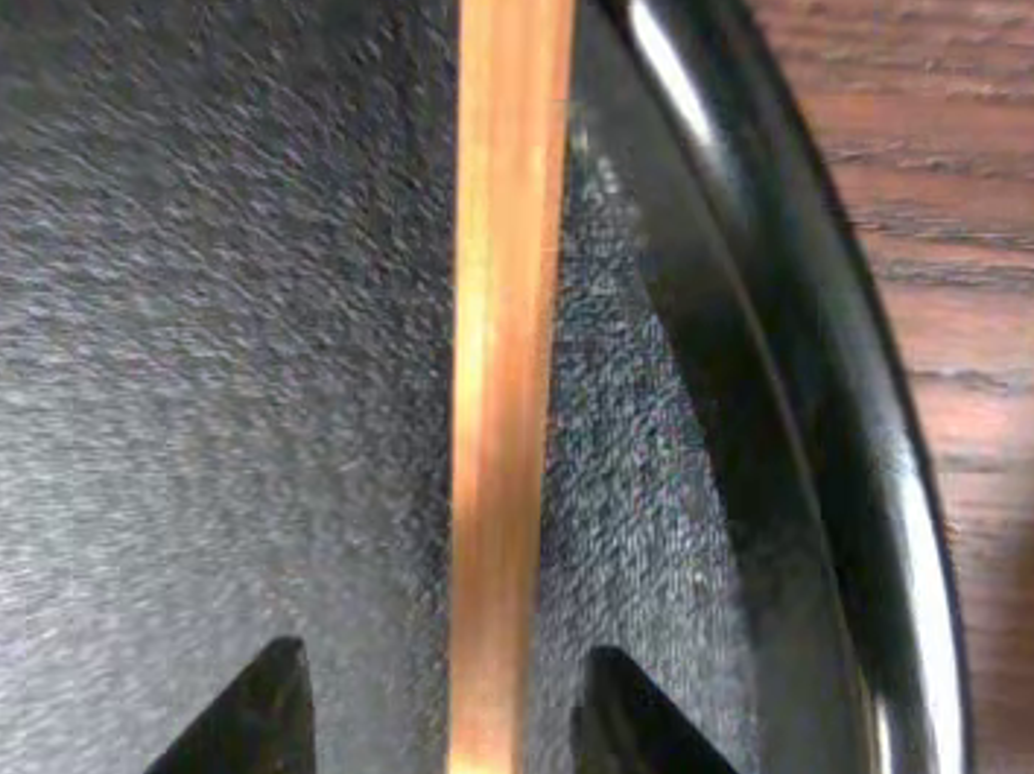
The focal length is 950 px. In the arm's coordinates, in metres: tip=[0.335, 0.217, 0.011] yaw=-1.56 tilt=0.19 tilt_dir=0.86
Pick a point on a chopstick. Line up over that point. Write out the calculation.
Chopstick: at (512, 170)
Spot straight below the gripper: (436, 690)
Offset right in the picture ~ 0.007 m
Offset up in the picture ~ 0.052 m
Picture right, in the arm's axes = (cos(yaw), sin(yaw)) = (cos(-1.56), sin(-1.56)) = (0.011, -1.000)
Picture up, in the arm's axes = (-sin(yaw), cos(yaw)) = (1.000, 0.011)
Move = offset right * picture right + offset up * picture up = 0.007 * (0.011, -1.000) + 0.052 * (1.000, 0.011) = (0.052, -0.006) m
Target = tip + move = (0.335, 0.217) + (0.052, -0.006) = (0.387, 0.211) m
Length of the move = sqrt(0.052**2 + (-0.006)**2) = 0.052 m
Already lined up (within 0.02 m)? 0.052 >= 0.02, so no
